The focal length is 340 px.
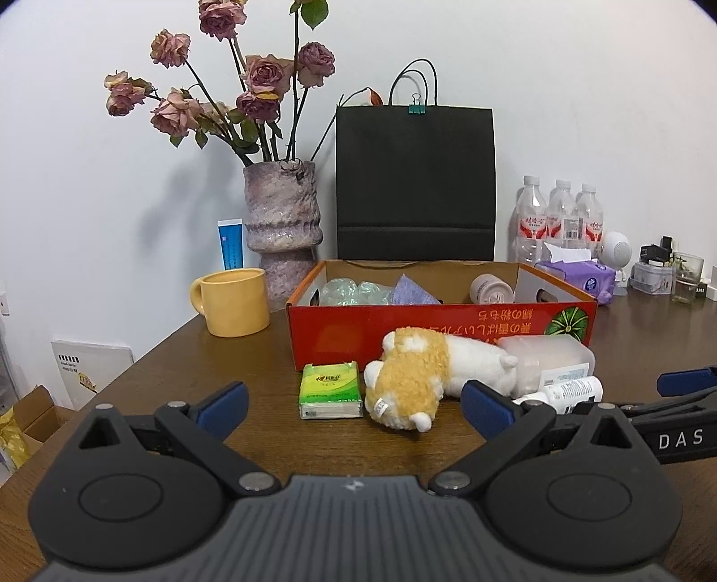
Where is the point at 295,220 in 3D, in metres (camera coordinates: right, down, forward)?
(-0.096, -0.130, 0.523)

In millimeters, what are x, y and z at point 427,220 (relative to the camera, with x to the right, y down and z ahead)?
(112, -127, 508)

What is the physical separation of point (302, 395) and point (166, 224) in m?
0.609

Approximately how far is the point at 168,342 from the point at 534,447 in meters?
0.463

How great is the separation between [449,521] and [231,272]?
1.638 ft

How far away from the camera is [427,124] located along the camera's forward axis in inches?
18.44

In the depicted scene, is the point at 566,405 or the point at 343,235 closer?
the point at 566,405

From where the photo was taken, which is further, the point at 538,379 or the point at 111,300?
the point at 111,300

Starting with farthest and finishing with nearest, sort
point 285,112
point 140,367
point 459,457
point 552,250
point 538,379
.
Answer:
point 285,112
point 552,250
point 140,367
point 538,379
point 459,457

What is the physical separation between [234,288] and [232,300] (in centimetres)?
1.6

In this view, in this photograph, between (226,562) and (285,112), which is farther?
(285,112)

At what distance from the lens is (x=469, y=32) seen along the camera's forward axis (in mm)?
497

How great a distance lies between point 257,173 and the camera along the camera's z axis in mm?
497

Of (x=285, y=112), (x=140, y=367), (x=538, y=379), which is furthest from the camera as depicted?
(x=285, y=112)

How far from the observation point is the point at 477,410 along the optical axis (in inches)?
4.84

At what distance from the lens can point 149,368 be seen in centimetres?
34.2

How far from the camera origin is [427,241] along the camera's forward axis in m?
0.517

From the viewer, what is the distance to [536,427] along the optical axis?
0.254 ft

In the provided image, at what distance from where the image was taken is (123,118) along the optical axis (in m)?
0.584

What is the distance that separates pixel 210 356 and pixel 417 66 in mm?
631

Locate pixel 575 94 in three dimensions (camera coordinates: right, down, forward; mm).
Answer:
(487, -459, 513)

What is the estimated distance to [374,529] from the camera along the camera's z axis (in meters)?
0.046

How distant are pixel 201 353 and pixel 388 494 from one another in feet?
1.267
